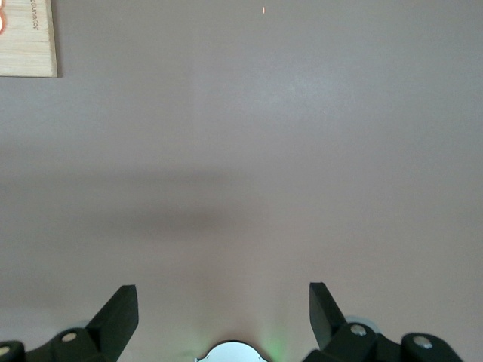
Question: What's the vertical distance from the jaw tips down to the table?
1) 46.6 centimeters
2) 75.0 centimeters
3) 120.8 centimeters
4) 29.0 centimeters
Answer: 1

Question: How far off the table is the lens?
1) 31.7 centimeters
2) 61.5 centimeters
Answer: 2

